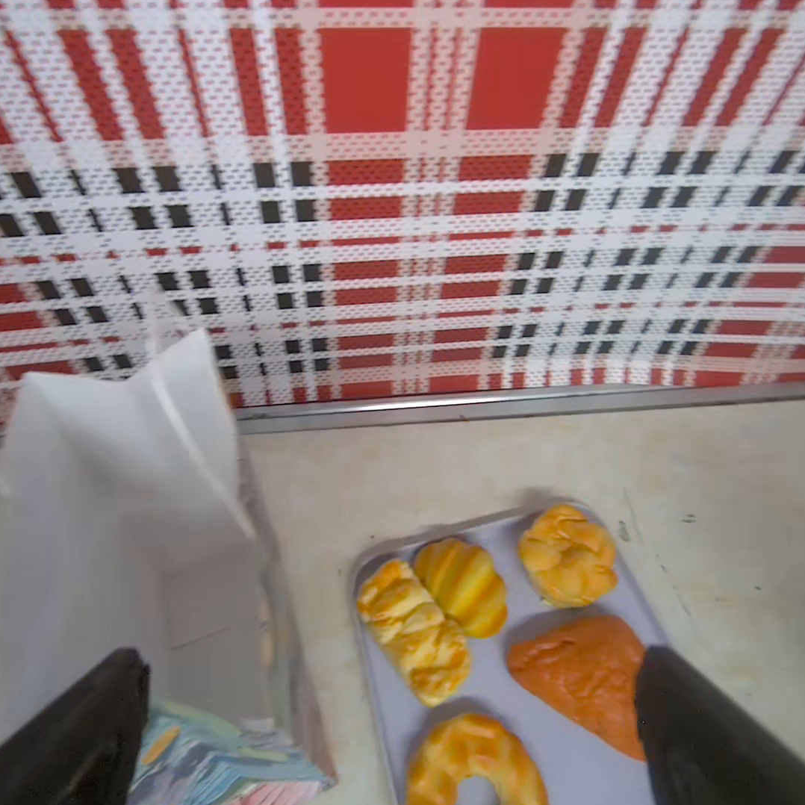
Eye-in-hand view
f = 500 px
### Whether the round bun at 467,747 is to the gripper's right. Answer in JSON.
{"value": true}

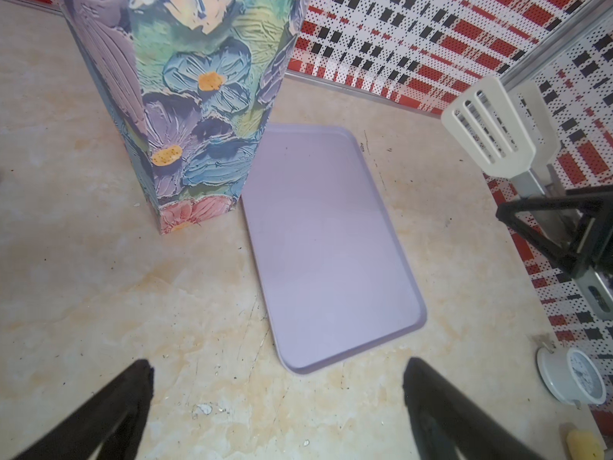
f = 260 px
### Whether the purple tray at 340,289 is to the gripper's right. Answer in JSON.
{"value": true}

